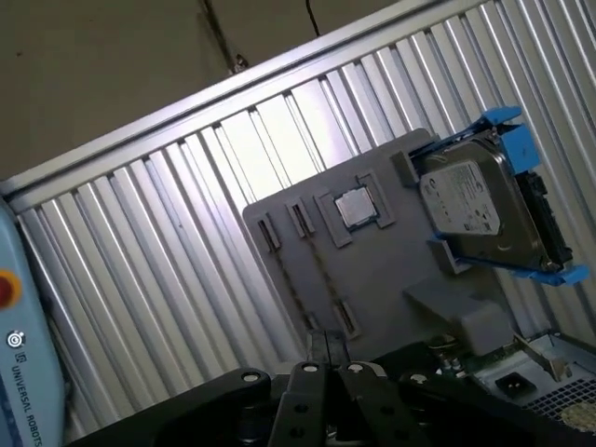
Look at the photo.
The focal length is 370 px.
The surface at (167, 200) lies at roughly 0.374 m from the camera.
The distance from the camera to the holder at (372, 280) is 0.374 m.
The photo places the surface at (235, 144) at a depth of 0.373 m.
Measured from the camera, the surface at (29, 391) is 0.343 m away.
